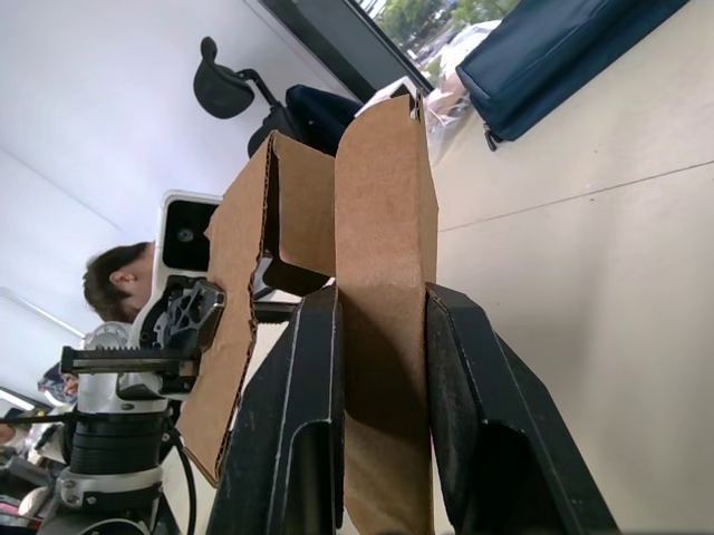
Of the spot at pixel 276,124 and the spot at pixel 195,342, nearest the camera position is the spot at pixel 195,342.
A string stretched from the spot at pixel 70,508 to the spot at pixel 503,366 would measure 0.302 meters.
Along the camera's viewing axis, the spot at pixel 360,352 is 0.089 meters out.
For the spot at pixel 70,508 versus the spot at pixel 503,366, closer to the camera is the spot at pixel 503,366.
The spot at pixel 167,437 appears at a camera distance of 0.291 meters.
